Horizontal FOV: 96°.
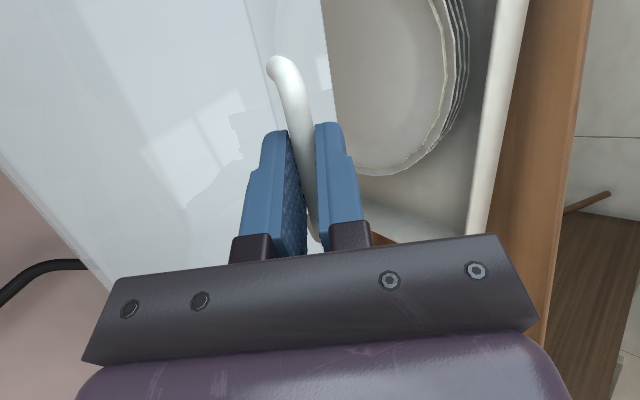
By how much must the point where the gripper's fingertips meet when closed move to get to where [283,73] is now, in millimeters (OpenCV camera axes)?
(-8, -27, -27)

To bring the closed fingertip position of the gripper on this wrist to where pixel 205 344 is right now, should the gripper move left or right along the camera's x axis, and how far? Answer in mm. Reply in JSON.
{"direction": "left", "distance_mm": 19}

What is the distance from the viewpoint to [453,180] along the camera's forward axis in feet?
0.956

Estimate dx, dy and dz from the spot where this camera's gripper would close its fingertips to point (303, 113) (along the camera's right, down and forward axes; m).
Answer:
(-0.002, -0.014, -0.024)

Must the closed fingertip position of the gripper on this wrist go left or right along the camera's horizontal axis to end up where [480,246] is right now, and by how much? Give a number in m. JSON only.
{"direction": "right", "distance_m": 0.040}

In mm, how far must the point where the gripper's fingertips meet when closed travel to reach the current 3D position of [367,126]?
189

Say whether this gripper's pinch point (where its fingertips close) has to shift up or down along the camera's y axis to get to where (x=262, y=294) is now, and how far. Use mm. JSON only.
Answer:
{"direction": "down", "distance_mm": 39}

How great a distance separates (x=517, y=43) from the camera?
0.636ft

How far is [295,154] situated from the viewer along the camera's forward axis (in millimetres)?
116

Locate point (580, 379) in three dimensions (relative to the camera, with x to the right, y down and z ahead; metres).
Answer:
(0.500, 0.345, 0.555)

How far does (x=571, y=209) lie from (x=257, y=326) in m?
1.064

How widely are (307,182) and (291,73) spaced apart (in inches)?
1.67

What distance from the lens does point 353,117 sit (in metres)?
0.309

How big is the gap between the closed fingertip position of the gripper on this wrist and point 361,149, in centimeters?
19.9

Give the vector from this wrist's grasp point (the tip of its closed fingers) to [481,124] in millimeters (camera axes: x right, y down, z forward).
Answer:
(117, -35, 71)

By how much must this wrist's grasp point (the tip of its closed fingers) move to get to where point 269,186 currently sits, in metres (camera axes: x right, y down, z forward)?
(-0.012, 0.013, -0.035)

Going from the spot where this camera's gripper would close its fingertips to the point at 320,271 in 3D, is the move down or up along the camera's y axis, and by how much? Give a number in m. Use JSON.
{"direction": "down", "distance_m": 0.034}

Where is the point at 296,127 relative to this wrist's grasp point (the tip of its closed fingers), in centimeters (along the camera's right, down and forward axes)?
(-0.4, -0.9, -2.2)

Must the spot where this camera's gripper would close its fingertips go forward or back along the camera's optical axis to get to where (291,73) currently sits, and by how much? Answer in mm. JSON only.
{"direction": "back", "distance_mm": 28}
